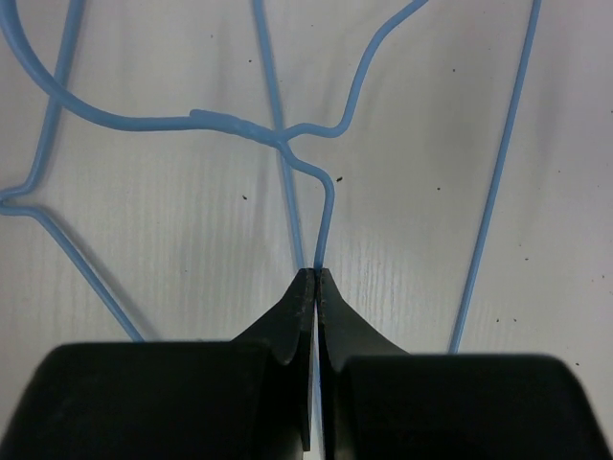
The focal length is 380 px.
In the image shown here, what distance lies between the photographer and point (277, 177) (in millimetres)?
185

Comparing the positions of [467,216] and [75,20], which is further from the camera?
[467,216]

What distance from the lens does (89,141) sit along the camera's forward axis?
0.165m

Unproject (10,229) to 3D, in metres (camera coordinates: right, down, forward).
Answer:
(-0.132, 0.000, 0.162)

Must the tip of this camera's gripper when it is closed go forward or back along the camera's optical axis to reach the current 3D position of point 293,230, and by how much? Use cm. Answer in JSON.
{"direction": "forward", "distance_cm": 3.9}

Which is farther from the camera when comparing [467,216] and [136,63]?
[467,216]

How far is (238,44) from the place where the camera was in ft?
0.571

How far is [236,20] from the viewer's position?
173 millimetres

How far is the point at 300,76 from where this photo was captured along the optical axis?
18.2cm

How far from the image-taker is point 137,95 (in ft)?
0.550

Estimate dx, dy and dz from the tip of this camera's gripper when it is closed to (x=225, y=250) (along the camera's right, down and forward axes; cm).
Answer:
(-4.3, -0.9, 3.4)

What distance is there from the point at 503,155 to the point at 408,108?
0.063 m

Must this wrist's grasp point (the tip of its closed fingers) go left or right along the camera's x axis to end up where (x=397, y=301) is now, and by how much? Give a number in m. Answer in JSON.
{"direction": "right", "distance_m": 0.046}

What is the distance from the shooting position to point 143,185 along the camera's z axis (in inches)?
6.78

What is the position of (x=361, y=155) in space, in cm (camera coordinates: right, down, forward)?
(2.6, -3.8, 19.2)

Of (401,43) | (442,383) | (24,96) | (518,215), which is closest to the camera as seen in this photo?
(442,383)

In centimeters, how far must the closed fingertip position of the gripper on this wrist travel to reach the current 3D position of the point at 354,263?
5.4

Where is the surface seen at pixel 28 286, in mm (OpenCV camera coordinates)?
(-127, 25, 167)

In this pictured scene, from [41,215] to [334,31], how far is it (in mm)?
161

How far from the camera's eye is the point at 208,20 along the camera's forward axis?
17.0 centimetres

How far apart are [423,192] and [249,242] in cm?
9.7

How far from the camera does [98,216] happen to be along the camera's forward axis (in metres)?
0.170

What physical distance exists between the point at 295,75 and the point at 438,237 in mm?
114

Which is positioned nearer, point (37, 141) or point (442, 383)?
point (442, 383)

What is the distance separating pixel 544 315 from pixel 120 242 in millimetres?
243

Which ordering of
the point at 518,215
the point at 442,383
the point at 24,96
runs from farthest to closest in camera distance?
1. the point at 518,215
2. the point at 24,96
3. the point at 442,383

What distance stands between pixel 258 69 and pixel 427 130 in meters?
0.093
